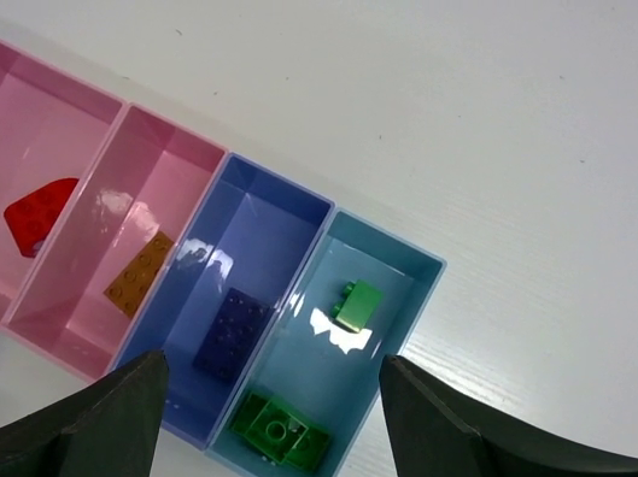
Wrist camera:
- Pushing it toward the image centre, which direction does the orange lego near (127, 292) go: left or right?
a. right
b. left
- a. right
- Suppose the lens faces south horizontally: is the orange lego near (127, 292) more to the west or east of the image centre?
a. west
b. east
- b. east
